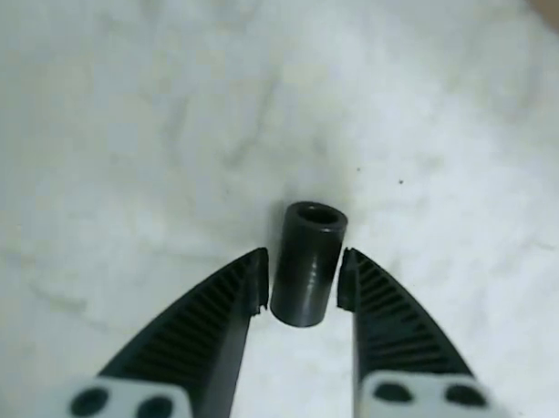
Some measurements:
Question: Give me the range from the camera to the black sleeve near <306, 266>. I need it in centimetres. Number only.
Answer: 12.0

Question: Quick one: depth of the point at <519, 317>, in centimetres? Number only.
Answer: 14.2

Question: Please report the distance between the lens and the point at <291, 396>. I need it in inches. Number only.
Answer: 6.1

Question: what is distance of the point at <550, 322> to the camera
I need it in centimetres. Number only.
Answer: 14.2

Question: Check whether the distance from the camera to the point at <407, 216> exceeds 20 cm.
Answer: nope

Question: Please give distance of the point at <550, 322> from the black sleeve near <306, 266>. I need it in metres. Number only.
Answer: 0.093

